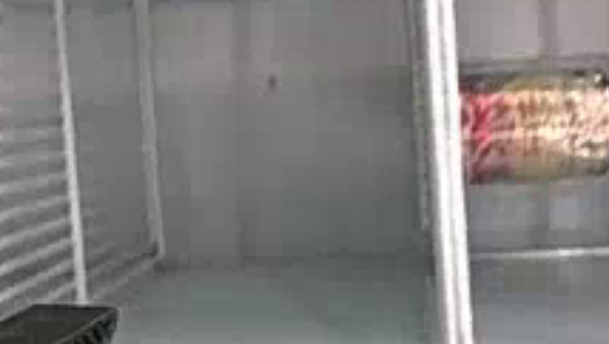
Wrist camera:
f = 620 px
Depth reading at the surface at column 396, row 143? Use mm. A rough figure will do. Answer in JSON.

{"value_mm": 642}

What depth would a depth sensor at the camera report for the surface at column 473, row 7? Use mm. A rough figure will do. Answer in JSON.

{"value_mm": 597}

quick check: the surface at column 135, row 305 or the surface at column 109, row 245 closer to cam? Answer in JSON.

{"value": "surface at column 135, row 305"}

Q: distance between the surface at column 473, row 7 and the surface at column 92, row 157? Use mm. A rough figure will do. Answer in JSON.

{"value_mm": 418}

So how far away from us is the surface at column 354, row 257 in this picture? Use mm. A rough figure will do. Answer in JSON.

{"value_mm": 645}

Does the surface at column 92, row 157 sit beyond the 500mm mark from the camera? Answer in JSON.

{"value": true}

